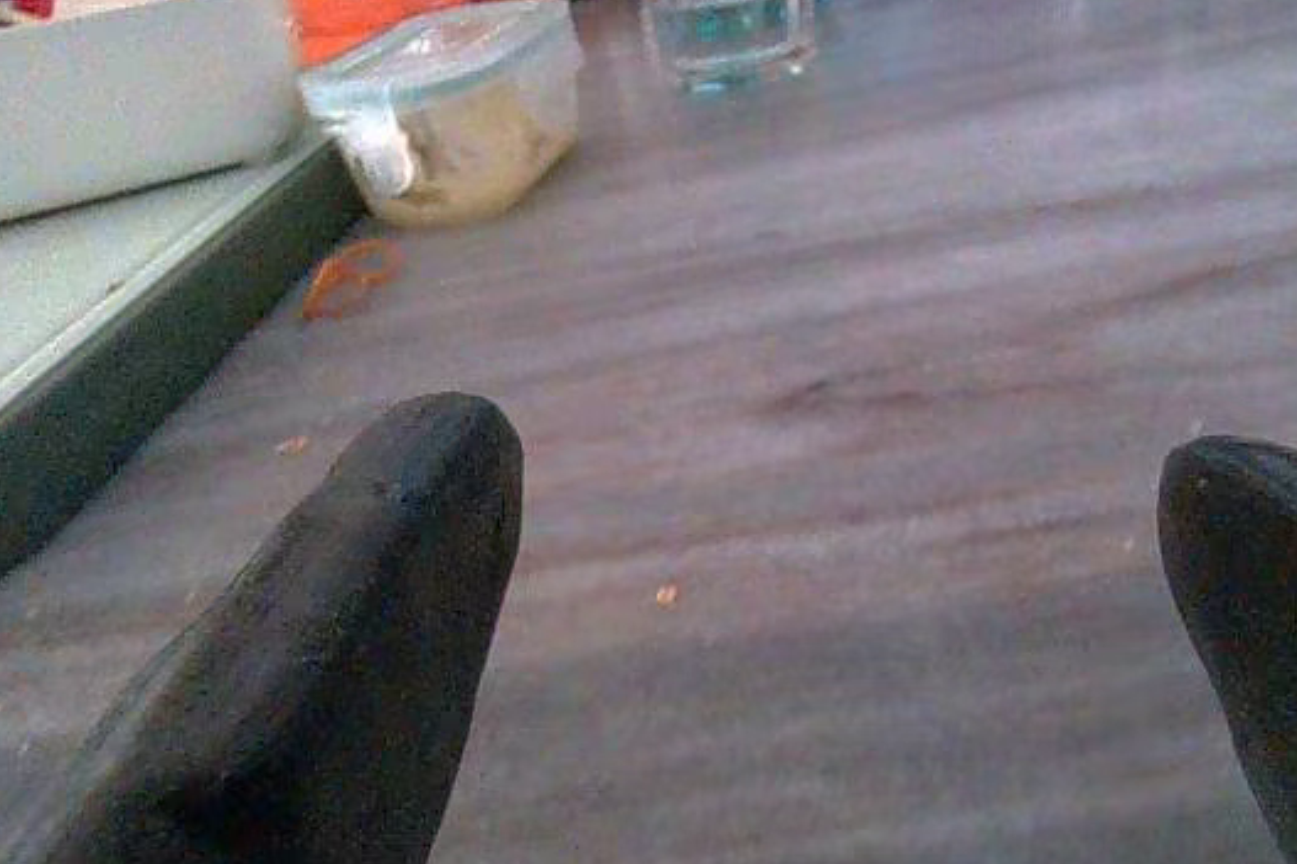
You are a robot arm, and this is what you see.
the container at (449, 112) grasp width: 7.8 cm
